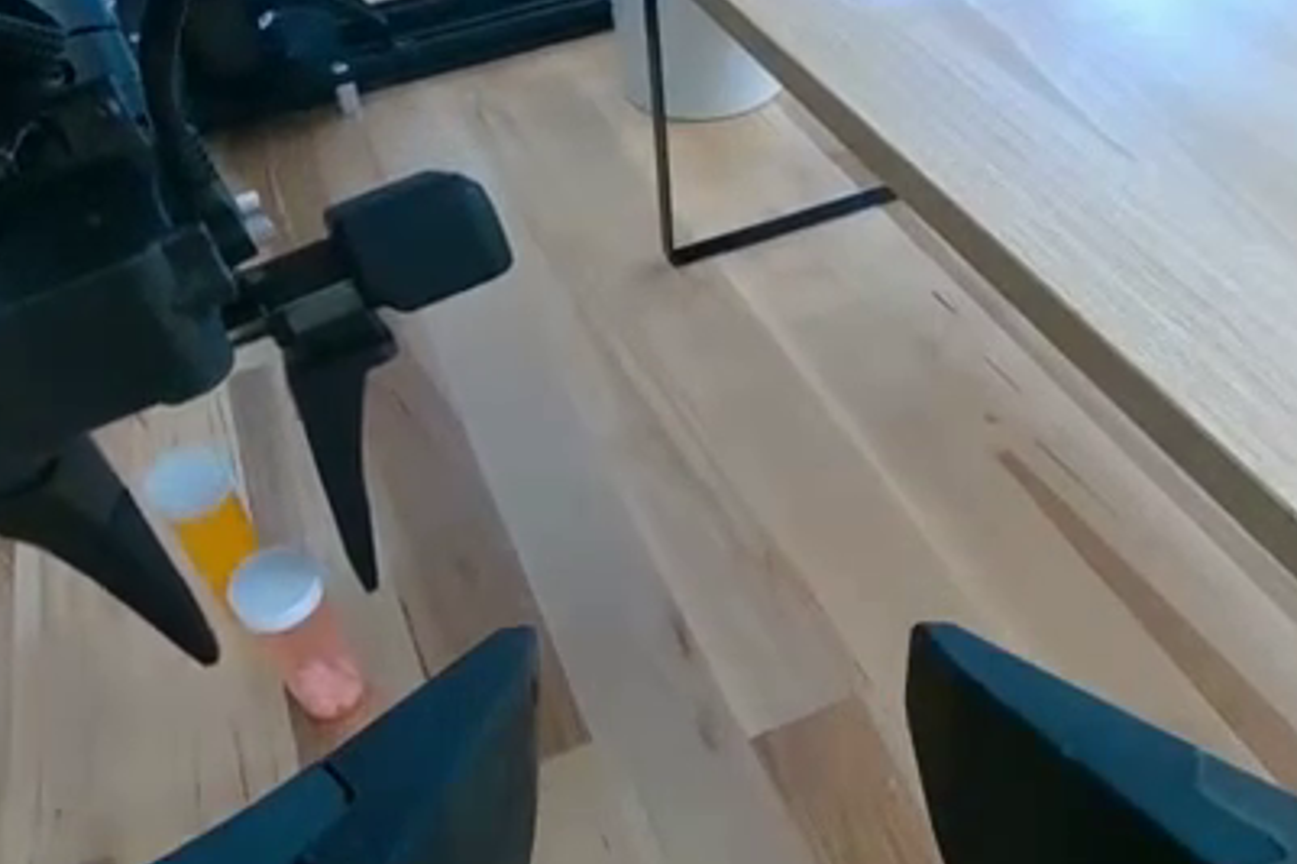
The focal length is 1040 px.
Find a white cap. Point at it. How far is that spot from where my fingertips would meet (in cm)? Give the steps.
Where the fingertips would meet: pixel (745, 666), depth: about 10.9 cm
White cap: pixel (279, 584), depth: about 29.5 cm
Forward = object depth - fingertip depth = 29.5 - 10.9 = 18.6 cm
Right of the fingertips: about -11.4 cm
Down from the fingertips: about 0.8 cm
Total distance = sqrt(forward^2 + right^2 + down^2) = sqrt(18.6^2 + (-11.4)^2 + 0.8^2) = 21.8 cm
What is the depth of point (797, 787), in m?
0.308
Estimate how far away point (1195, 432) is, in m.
0.198
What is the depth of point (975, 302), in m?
0.449
